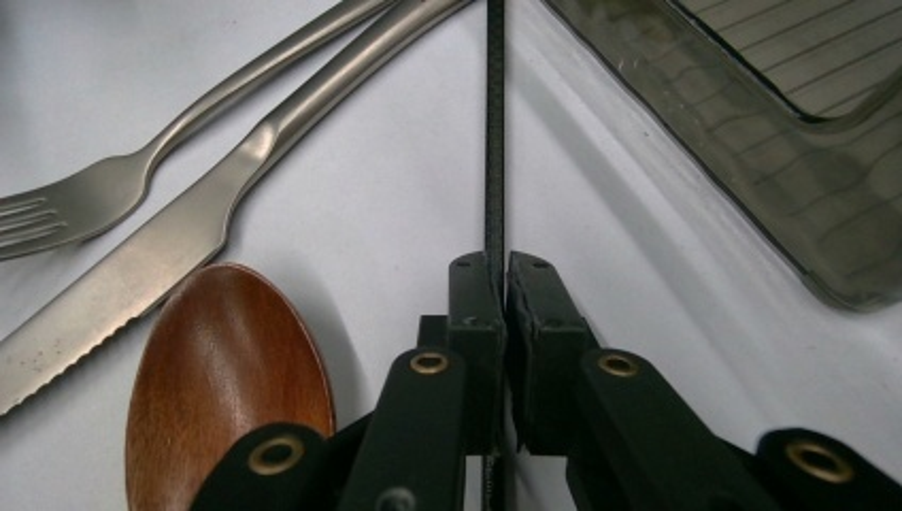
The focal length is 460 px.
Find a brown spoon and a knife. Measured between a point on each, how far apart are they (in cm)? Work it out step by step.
Brown spoon: pixel (232, 377), depth ≈ 9.1 cm
Knife: pixel (177, 241), depth ≈ 11.8 cm
Difference in the image plane ≈ 3.9 cm
Depth difference = 11.8 − 9.1 = 2.7 cm
Distance = √(difference in the image plane² + depth difference²) = √(3.9² + 2.7²) = 4.7 cm
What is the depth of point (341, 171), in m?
0.132
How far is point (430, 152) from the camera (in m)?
0.134
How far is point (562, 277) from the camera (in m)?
0.116
